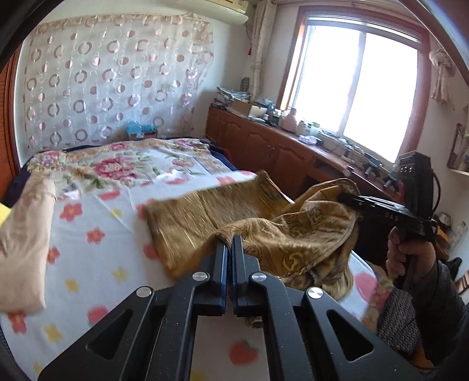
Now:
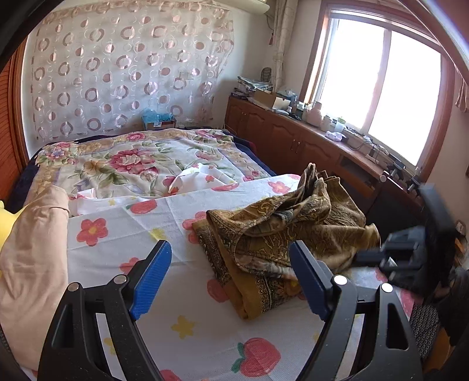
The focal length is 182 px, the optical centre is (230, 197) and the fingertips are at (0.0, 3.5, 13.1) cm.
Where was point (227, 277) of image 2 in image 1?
[159, 242]
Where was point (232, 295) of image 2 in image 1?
[161, 254]
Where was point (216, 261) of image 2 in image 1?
[153, 231]
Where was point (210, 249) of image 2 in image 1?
[150, 223]
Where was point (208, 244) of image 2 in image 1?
[150, 220]
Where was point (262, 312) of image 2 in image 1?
[181, 267]
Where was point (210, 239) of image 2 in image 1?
[152, 216]
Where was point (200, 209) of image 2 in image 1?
[151, 196]
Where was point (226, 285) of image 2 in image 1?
[158, 247]
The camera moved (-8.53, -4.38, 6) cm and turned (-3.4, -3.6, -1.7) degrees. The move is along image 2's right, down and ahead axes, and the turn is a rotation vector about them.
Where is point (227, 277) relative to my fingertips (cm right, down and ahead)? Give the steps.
Match in image 1: (159, 242)
Lens distortion: too large to triangulate
Estimated depth ≈ 18.9 cm
Right of the camera ≈ -0.3 cm
Down from the camera ≈ 9.0 cm
Offset = (right, down, depth) - fingertips = (-0.3, 9.0, 18.9) - (0.0, 3.5, 13.1) = (-0.3, 5.5, 5.8) cm
Between the fingers? no
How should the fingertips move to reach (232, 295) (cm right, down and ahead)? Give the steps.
Match in image 1: (161, 254)
Lens distortion: too large to triangulate
Estimated depth ≈ 17.7 cm
Right of the camera ≈ 0.3 cm
Down from the camera ≈ 10.7 cm
Offset = (right, down, depth) - fingertips = (0.3, 10.7, 17.7) - (0.0, 3.5, 13.1) = (0.3, 7.2, 4.6) cm
Between the fingers? no
